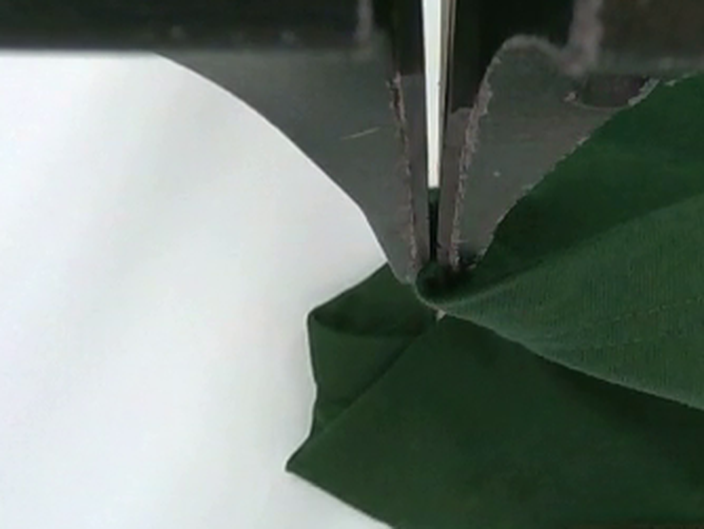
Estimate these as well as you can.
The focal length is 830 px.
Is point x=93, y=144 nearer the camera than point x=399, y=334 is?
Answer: No.
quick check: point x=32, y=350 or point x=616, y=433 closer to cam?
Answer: Point x=616, y=433.
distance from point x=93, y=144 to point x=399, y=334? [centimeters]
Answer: About 16.6 centimeters.
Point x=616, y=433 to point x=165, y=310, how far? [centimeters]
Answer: About 20.1 centimeters.
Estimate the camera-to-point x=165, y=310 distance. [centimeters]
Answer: About 36.7 centimeters.
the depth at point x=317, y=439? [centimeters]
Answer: About 33.1 centimeters.
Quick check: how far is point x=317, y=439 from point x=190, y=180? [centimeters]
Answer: About 12.4 centimeters.
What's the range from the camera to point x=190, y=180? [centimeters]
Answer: About 35.5 centimeters.
